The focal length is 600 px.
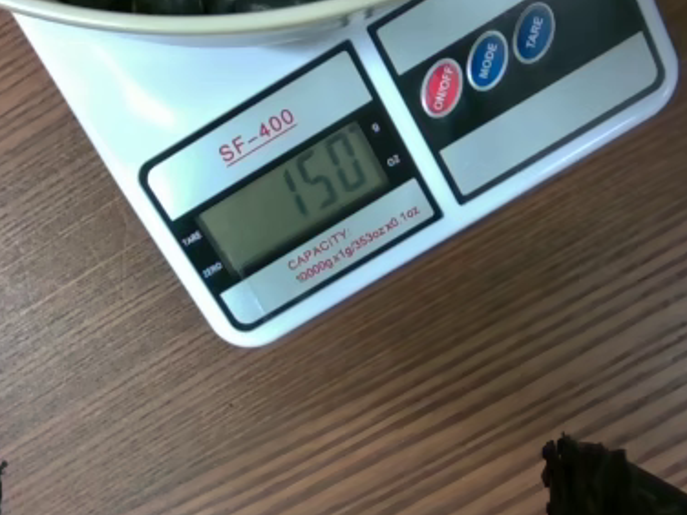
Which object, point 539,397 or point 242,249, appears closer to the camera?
point 242,249

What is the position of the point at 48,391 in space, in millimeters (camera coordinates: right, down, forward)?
(-95, 43, 182)

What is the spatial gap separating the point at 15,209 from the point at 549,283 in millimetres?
169

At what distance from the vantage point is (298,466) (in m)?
0.193

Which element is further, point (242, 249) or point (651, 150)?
point (651, 150)

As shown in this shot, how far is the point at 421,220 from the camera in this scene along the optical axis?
171 millimetres

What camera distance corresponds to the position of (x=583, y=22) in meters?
0.167

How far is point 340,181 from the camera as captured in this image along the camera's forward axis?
16.5 cm

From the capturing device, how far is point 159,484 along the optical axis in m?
0.189

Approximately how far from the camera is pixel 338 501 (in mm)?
195

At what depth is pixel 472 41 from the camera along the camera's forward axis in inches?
6.43

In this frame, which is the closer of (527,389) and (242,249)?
(242,249)

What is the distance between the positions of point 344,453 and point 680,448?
11.1 centimetres

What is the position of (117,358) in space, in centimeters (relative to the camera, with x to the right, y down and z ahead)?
(-7.2, 3.2, 18.3)

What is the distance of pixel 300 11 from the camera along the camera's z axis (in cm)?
8.0

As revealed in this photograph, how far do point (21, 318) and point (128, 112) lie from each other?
0.254 ft

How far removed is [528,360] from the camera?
196 millimetres

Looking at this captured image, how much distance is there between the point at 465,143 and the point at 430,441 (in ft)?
0.314

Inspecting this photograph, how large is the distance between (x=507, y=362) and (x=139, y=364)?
0.118 metres

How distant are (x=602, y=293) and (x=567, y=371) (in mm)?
27

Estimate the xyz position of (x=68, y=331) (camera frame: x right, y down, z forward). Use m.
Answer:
(-0.087, 0.023, 0.181)
